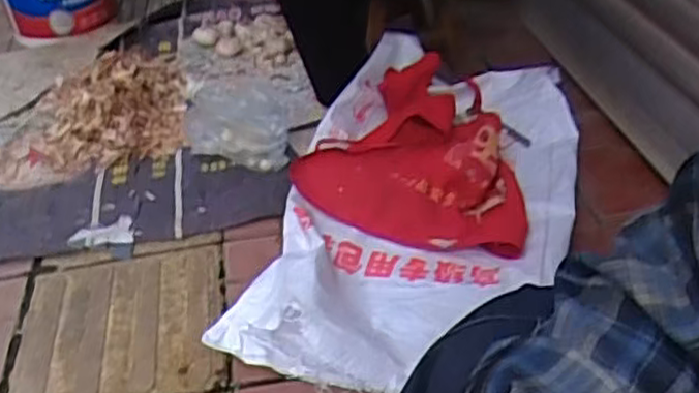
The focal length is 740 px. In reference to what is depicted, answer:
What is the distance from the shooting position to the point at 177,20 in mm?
2073

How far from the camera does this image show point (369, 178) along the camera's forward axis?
131.6cm

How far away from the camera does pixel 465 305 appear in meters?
1.058

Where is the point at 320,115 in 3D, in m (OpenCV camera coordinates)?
(-0.058, -0.158, 1.451)

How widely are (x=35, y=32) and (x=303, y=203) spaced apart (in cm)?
111.9

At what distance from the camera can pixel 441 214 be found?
123.9cm

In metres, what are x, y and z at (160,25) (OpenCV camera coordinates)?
(-0.514, -0.466, 2.025)

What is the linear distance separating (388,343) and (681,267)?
2.354 feet

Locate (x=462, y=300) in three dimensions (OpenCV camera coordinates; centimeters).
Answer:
(16.3, 15.0, 107.0)

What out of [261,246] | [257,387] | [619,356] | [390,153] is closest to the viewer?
[619,356]

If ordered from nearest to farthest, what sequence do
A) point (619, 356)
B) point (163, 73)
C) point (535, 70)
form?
1. point (619, 356)
2. point (535, 70)
3. point (163, 73)

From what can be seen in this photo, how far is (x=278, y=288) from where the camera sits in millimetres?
1009

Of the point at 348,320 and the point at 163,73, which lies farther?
the point at 163,73

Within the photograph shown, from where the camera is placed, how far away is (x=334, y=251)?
3.824 ft

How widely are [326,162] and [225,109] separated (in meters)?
0.233

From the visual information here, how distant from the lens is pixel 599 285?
34.4 centimetres

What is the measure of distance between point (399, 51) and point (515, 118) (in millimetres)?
276

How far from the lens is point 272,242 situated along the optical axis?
4.042 ft

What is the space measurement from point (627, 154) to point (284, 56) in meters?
0.801

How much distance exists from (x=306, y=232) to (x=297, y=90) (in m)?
0.565

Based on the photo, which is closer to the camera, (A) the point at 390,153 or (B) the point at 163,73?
(A) the point at 390,153

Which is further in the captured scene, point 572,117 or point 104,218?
point 572,117

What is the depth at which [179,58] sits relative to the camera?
181.5cm
